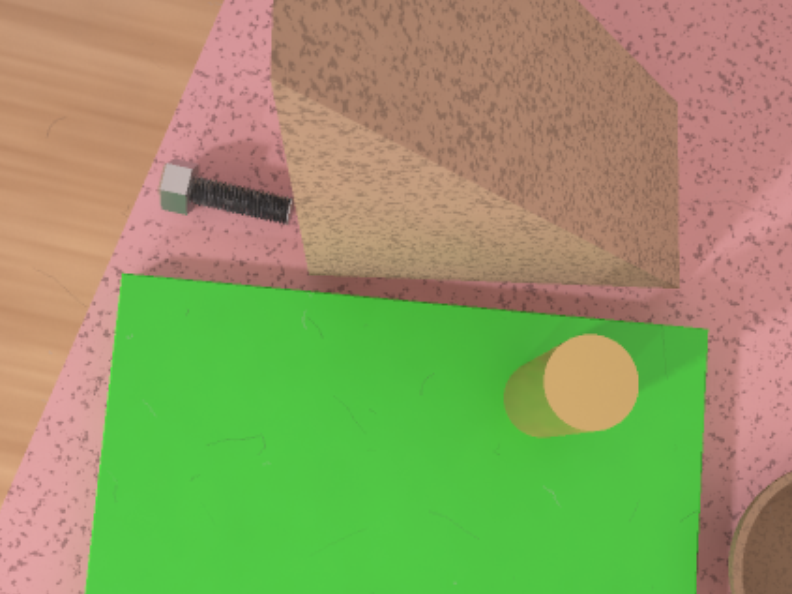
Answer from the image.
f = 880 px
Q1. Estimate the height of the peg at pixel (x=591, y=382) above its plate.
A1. roughly 1.9 inches

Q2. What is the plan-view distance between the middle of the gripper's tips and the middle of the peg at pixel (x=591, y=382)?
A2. roughly 2.5 inches

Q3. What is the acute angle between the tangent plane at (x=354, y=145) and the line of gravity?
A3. roughly 0 degrees

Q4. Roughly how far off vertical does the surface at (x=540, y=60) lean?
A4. roughly 40 degrees

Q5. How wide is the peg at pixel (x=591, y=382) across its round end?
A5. roughly 0.8 inches

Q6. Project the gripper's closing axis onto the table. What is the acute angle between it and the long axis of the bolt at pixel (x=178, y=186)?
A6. roughly 10 degrees

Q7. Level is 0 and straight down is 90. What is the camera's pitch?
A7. roughly 79 degrees

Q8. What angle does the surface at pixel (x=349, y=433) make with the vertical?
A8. roughly 90 degrees

